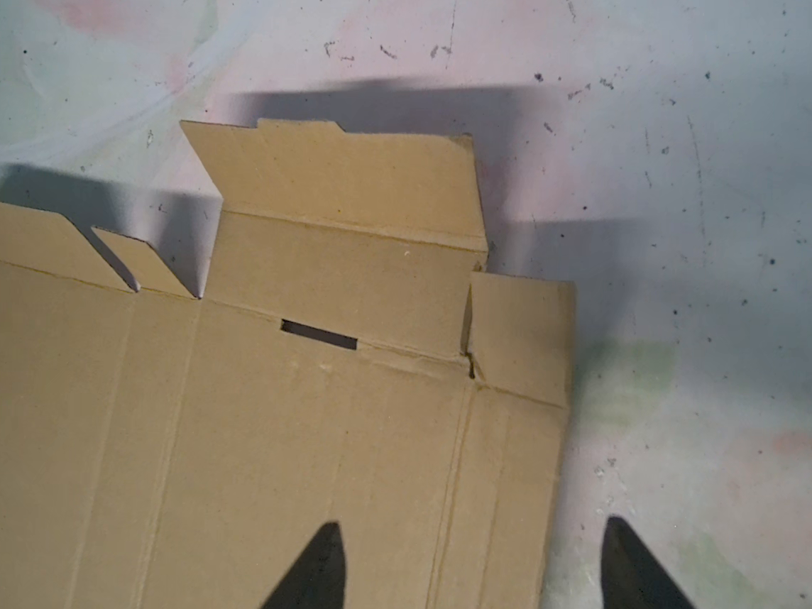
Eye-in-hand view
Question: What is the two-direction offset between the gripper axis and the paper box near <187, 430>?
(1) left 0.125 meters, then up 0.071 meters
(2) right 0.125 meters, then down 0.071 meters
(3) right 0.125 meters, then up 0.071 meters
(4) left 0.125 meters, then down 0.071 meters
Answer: (4) left 0.125 meters, then down 0.071 meters

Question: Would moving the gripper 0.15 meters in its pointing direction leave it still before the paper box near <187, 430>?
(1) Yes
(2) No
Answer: (2) No

